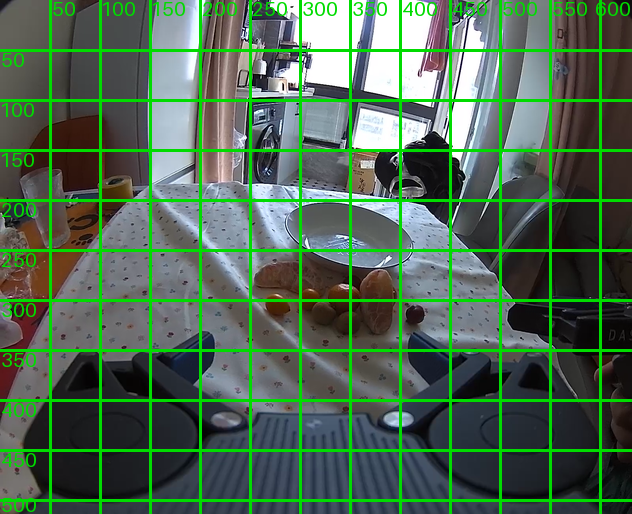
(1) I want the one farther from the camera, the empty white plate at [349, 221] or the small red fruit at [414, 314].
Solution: The empty white plate.
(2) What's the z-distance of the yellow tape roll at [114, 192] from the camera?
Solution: 19 inches.
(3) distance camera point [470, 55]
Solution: 63 inches.
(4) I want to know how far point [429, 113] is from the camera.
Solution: 97 inches.
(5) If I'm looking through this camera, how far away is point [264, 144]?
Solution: 75 inches.
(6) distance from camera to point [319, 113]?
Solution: 109 inches.
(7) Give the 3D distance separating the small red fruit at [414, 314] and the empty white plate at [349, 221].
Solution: 9 inches.
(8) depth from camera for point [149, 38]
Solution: 26 inches.
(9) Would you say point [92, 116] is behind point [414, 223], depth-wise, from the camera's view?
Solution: Yes.
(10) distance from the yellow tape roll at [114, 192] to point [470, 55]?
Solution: 97 inches.
